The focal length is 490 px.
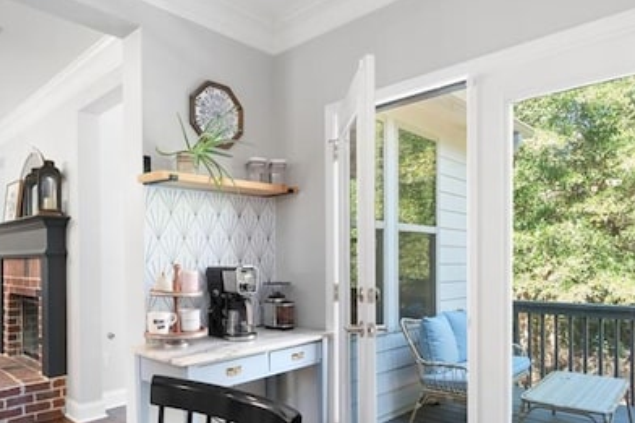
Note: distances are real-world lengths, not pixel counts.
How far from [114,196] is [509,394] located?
3345 mm

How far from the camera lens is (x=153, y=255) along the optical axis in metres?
2.40

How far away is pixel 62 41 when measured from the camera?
3.12m

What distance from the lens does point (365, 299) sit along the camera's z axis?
80.8 inches

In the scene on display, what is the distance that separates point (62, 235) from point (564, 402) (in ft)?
11.5

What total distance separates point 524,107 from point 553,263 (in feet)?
2.14

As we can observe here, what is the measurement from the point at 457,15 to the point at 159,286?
185 centimetres

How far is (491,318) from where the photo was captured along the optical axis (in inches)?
82.4

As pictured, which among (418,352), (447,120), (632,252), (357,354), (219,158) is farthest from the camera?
(447,120)

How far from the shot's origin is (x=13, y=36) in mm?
3022

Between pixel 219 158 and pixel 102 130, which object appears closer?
pixel 219 158

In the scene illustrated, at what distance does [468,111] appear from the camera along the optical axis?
7.42 ft

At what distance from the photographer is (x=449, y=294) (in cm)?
428

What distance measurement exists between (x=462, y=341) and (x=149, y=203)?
8.27ft

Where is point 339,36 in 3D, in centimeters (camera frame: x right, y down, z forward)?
(11, -94, 280)

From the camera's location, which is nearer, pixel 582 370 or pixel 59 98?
pixel 582 370

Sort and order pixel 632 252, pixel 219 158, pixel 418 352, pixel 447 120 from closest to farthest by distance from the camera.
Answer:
pixel 632 252 < pixel 219 158 < pixel 418 352 < pixel 447 120

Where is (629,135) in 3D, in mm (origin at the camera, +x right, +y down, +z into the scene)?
(1147, -271, 1935)

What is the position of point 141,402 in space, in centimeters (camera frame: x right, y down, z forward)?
(-81, 87, 211)

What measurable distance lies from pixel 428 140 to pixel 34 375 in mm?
3665

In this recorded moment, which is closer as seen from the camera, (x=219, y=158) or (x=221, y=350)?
(x=221, y=350)

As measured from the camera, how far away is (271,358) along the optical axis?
2311 millimetres

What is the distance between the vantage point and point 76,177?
11.9ft
